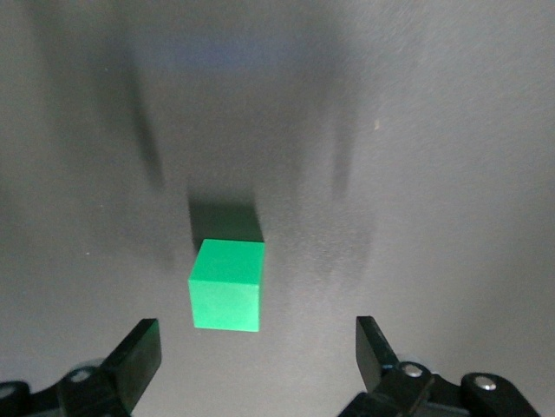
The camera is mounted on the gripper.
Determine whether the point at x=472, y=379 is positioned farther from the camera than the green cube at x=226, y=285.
no
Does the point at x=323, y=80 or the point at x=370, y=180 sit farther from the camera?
The point at x=370, y=180 is farther.
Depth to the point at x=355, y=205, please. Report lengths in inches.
That's 6.9 inches.
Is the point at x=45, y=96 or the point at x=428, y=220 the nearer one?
the point at x=45, y=96
